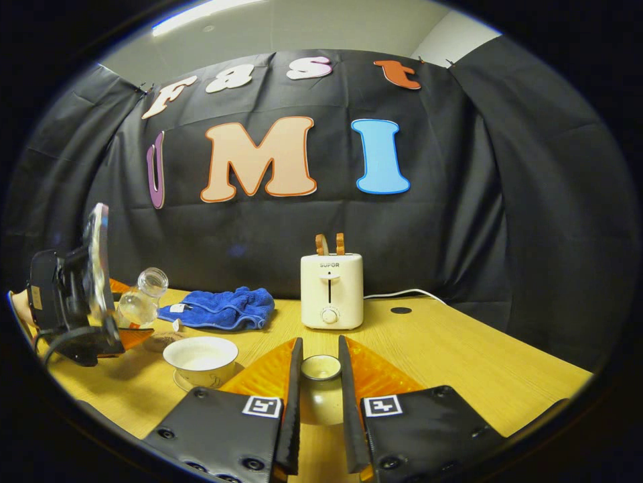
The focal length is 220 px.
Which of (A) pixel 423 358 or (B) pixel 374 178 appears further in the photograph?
(B) pixel 374 178

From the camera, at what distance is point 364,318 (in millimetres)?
484

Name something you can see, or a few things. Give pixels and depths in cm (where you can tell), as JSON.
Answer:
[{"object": "blue cloth", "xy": [222, 307], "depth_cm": 42.2}, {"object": "teacup", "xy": [201, 353], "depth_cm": 18.6}, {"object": "cream toaster", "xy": [329, 290], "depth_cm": 40.9}, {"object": "wooden table", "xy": [450, 362], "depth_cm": 22.6}, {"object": "bottle", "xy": [140, 300]}]

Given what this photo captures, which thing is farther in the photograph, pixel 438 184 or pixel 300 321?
pixel 438 184

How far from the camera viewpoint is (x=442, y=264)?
0.597 metres

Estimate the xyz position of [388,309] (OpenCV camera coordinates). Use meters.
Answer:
(0.179, 0.207, 0.537)

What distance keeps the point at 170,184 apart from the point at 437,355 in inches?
36.69

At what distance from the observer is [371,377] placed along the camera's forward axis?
85mm

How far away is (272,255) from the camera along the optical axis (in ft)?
2.159

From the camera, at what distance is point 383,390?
7.2cm

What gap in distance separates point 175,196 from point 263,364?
0.773 metres

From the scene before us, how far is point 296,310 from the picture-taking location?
22.47 inches

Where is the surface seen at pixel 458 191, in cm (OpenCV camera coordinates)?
(43.1, -18.1, 56.9)

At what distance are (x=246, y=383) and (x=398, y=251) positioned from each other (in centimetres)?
60.6

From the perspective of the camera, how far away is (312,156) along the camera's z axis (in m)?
0.636

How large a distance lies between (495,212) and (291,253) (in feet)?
2.217

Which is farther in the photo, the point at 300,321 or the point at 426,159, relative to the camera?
the point at 426,159

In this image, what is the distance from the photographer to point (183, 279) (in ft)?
2.213
